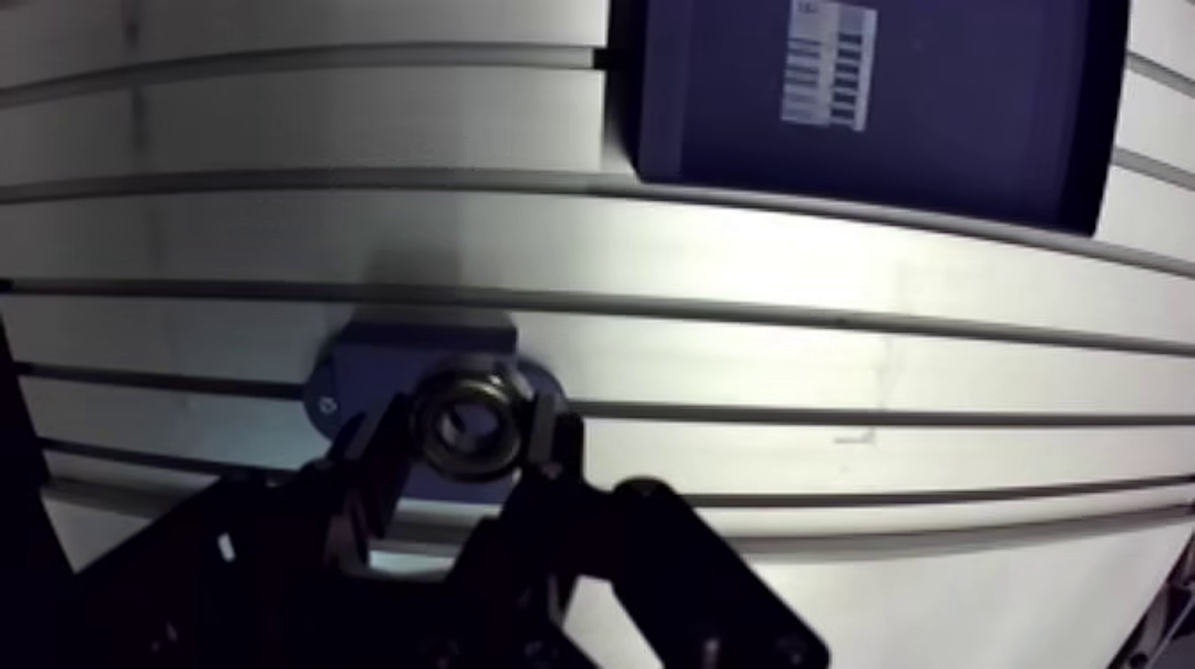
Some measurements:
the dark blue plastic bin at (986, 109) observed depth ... 24.1 centimeters
